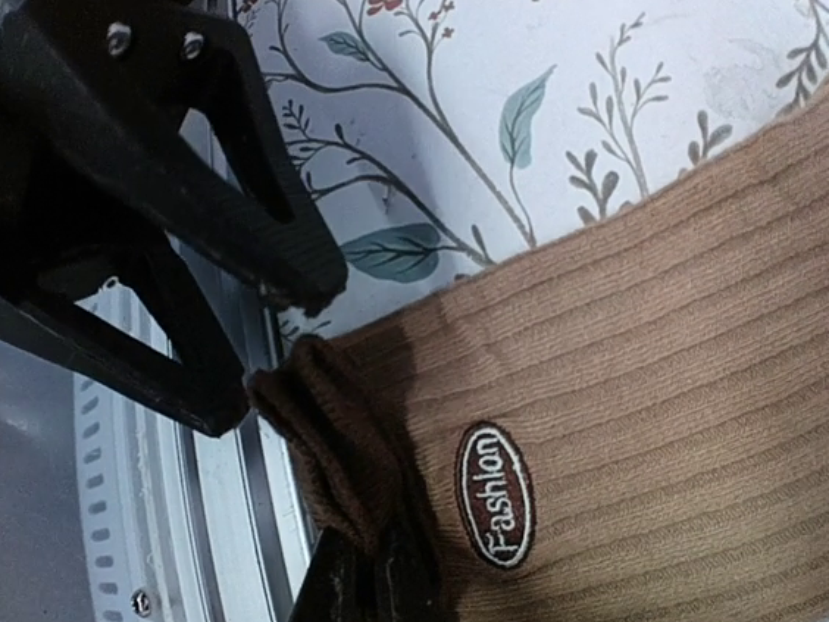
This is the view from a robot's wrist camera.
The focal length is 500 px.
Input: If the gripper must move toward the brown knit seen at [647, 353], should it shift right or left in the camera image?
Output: Right
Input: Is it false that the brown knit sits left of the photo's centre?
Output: Yes
